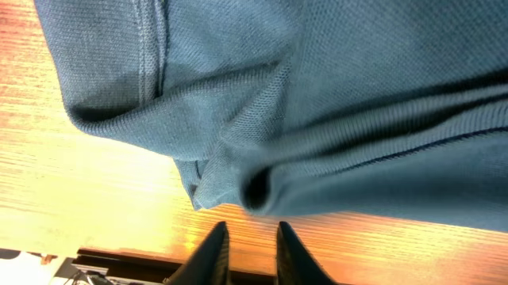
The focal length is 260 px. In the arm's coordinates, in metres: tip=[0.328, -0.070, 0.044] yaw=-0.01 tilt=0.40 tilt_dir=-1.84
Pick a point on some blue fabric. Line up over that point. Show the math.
Blue fabric: at (320, 106)
Where the gripper would land: (263, 140)
Offset right in the picture: about 0.024 m
Offset up in the picture: about 0.020 m
Picture right, in the arm's axes = (cos(yaw), sin(yaw)) = (cos(-0.01), sin(-0.01)) = (1.000, -0.010)
Picture up, in the arm's axes = (-sin(yaw), cos(yaw)) = (0.010, 1.000)
Move = offset right * picture right + offset up * picture up = 0.024 * (1.000, -0.010) + 0.020 * (0.010, 1.000) = (0.024, 0.020) m
New position = tip + move = (0.328, -0.070) + (0.024, 0.020) = (0.352, -0.050) m
Distance to move = sqrt(0.024^2 + 0.020^2) = 0.031 m
Lined up before the move (within 0.02 m)? 0.031 >= 0.02, so no
